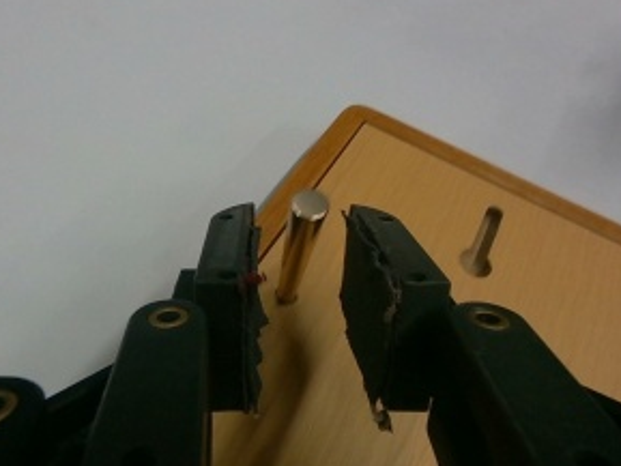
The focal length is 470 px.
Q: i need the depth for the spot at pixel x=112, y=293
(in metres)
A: around 0.141 m
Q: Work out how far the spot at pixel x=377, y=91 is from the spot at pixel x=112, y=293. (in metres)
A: around 0.147 m
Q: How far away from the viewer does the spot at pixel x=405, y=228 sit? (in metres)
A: around 0.092 m
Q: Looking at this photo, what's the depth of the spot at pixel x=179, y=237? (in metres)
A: around 0.157 m
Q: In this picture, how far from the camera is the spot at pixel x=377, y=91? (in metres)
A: around 0.219 m
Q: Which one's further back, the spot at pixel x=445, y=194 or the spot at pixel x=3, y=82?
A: the spot at pixel x=3, y=82
